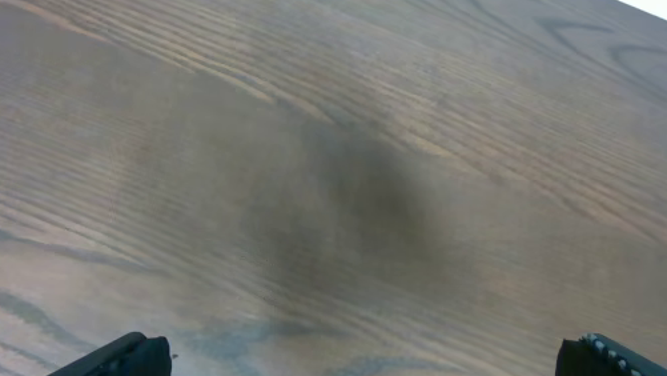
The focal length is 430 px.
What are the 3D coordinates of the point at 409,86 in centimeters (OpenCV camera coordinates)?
(8.0, -10.6, 45.3)

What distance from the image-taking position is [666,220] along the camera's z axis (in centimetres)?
42.5

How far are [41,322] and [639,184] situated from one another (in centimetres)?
55.9

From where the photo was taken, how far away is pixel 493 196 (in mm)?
409

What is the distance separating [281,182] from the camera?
38.7 centimetres

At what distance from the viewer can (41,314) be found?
31.9 cm

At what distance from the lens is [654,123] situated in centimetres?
47.9

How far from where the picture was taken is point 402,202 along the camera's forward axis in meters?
0.394

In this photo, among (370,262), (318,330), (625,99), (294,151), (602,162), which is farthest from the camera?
(625,99)

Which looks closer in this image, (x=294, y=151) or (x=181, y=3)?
(x=294, y=151)

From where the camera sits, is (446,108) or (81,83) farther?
(446,108)

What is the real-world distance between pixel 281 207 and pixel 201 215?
65 mm

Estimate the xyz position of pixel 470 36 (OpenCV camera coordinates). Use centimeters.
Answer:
(15.9, -17.4, 49.4)

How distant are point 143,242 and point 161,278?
34 millimetres

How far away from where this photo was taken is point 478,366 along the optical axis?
1.115ft

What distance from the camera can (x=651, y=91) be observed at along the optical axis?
501 millimetres

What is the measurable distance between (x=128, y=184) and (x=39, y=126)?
92 millimetres

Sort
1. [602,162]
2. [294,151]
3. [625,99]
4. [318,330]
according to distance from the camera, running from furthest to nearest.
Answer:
[625,99]
[602,162]
[294,151]
[318,330]

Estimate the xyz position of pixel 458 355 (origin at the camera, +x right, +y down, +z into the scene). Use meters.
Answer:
(0.103, 0.137, 0.341)

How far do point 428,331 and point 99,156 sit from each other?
30.9 cm

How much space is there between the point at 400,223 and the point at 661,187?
30.4 centimetres

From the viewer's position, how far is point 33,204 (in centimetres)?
35.2

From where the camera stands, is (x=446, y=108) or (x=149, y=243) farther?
(x=446, y=108)
